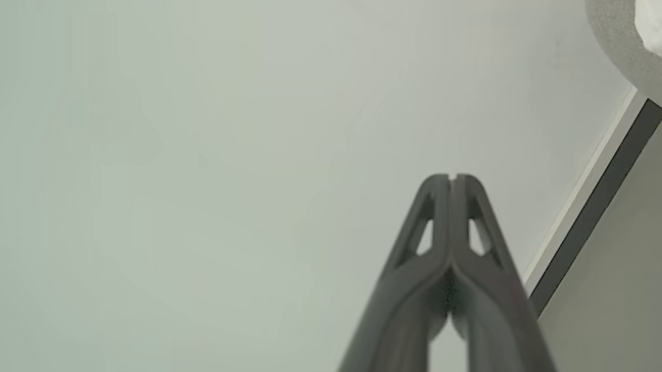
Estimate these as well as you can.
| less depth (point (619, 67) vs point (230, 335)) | Point (619, 67) |
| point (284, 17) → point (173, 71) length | 16 cm |
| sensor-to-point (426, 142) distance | 71 cm |
